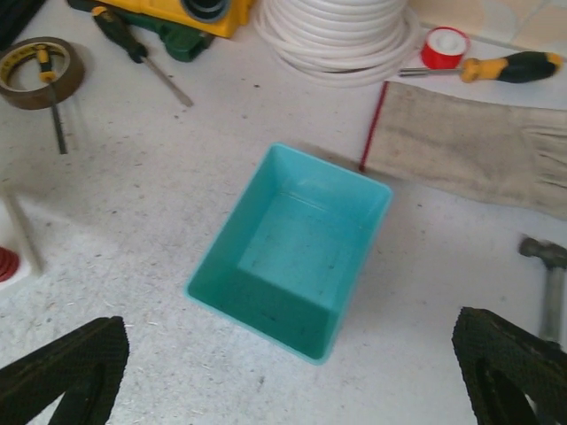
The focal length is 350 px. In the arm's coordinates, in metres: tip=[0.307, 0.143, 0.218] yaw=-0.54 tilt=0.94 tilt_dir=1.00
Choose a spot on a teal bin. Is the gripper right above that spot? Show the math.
Teal bin: pixel (280, 267)
Going straight down, the gripper lands at: (279, 367)
Gap right in the picture ≈ 0.001 m
Gap up in the picture ≈ 0.084 m
Picture right, in the arm's axes = (cos(yaw), sin(yaw)) = (cos(-0.54), sin(-0.54)) = (0.858, -0.514)
Picture up, in the arm's axes = (-sin(yaw), cos(yaw)) = (0.514, 0.858)
Move = gap right · picture right + gap up · picture up = 0.001 · (0.858, -0.514) + 0.084 · (0.514, 0.858) = (0.044, 0.072) m
Goal = tip + move = (0.307, 0.143) + (0.044, 0.072) = (0.351, 0.215) m
Length of the move = √(0.044² + 0.072²) = 0.084 m
Lined up (within 0.02 m)? 0.084 ≥ 0.02, so no
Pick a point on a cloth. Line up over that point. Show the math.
Cloth: pixel (487, 152)
Going straight down, the gripper lands at: (279, 367)
Gap right in the picture ≈ 0.208 m
Gap up in the picture ≈ 0.195 m
Picture right, in the arm's axes = (cos(yaw), sin(yaw)) = (cos(-0.54), sin(-0.54)) = (0.858, -0.514)
Picture up, in the arm's axes = (-sin(yaw), cos(yaw)) = (0.514, 0.858)
Move = gap right · picture right + gap up · picture up = 0.208 · (0.858, -0.514) + 0.195 · (0.514, 0.858) = (0.279, 0.060) m
Goal = tip + move = (0.307, 0.143) + (0.279, 0.060) = (0.586, 0.203) m
Length of the move = √(0.279² + 0.060²) = 0.285 m
Lined up to begin with (within 0.02 m)? 0.285 ≥ 0.02, so no
